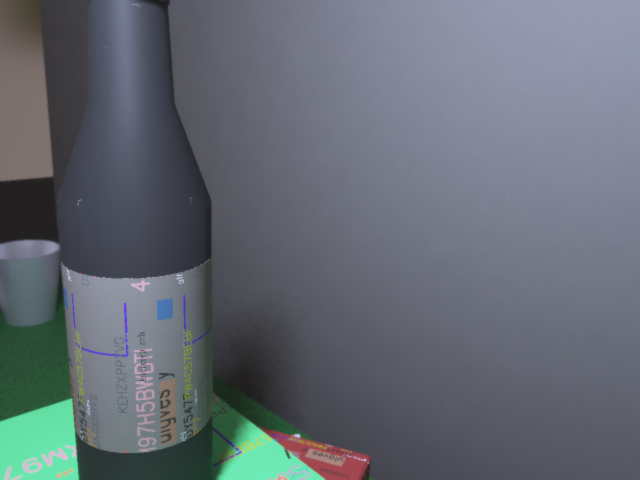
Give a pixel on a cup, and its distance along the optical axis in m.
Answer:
(29, 281), 0.610 m

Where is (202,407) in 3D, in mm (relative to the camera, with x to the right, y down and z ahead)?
(-51, 72, 254)

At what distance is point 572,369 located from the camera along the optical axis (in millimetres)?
372

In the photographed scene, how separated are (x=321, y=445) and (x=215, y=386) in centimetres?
18.3

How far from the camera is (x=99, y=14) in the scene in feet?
0.684

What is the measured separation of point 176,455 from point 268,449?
7.3cm

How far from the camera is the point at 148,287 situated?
221 millimetres

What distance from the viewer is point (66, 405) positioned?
0.340m

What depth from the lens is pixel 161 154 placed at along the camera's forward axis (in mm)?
219

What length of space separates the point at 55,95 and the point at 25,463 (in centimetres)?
71.1

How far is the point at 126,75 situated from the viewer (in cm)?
21.2

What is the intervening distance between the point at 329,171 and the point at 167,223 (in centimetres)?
29.0

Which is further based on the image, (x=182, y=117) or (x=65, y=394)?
(x=182, y=117)

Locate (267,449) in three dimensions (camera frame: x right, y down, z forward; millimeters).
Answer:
(-28, 110, 309)

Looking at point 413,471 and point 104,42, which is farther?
point 413,471

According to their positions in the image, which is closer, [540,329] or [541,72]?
[541,72]

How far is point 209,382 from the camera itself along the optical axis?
25.9 cm

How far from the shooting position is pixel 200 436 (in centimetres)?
25.7
